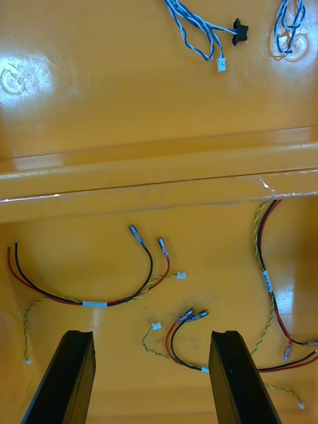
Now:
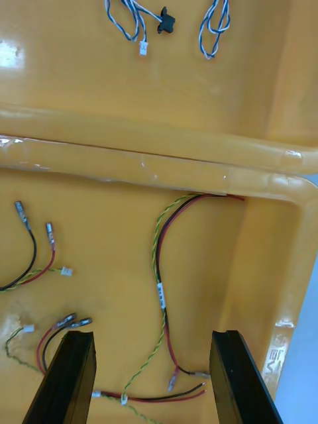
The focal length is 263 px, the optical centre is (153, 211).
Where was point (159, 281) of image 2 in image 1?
[264, 269]
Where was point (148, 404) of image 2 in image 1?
[267, 373]
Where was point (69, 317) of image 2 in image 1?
[190, 312]
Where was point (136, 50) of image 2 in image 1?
[214, 67]
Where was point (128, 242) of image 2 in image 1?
[231, 241]
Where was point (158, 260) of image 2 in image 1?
[260, 252]
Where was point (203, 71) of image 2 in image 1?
[282, 69]
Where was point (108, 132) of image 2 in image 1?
[228, 163]
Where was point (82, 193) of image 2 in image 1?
[184, 207]
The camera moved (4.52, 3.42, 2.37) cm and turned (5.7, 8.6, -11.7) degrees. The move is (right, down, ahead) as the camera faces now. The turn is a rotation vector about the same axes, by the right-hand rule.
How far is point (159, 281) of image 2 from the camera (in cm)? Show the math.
In image 1: (264, 269)
Lens distortion: small
Corrected for the turn = (264, 269) rotated by (-5.7, -8.6, 11.7) degrees = (207, 311)
Disparity in x = 207 − 159 = 48 px
Pixels from centre = 207 − 153 = 54 px
Depth = (focal length × move right − pixels from centre × move ahead) / disparity = (263 × 4.52 − 54 × 2.37) / 48 = (1188.76 − 127.98) / 48 = 1060.78 / 48 = 22.1 cm
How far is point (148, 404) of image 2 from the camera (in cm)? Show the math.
In image 1: (267, 373)
Lens distortion: small
Corrected for the turn = (267, 373) rotated by (-5.7, -8.6, 11.7) degrees = (191, 420)
Disparity in x = 191 − 148 = 43 px
Pixels from centre = 191 − 153 = 38 px
Depth = (focal length × move right − pixels from centre × move ahead) / disparity = (263 × 4.52 − 38 × 2.37) / 43 = (1188.76 − 90.06) / 43 = 1098.7 / 43 = 25.6 cm
